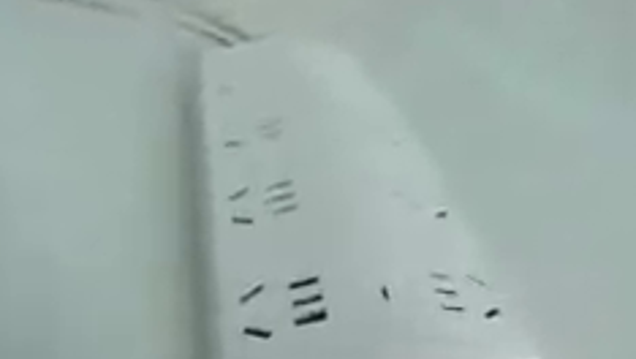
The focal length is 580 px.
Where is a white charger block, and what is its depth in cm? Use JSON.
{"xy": [360, 305], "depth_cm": 15.5}
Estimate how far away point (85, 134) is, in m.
0.271
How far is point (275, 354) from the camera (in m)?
0.145
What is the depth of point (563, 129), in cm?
31.2
